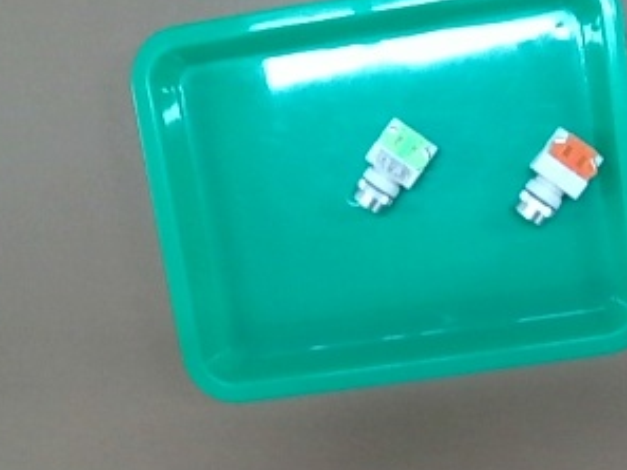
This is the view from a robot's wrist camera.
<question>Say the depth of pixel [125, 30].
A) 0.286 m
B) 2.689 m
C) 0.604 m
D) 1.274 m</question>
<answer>C</answer>
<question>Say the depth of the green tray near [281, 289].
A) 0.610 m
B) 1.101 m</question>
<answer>A</answer>
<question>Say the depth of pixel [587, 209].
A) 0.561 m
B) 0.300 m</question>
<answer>A</answer>
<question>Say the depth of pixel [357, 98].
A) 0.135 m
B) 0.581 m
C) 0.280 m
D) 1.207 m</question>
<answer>B</answer>
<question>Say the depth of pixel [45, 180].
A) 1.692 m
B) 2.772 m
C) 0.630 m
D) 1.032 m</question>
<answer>C</answer>
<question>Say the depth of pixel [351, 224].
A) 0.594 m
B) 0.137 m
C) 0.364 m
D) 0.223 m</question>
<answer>A</answer>
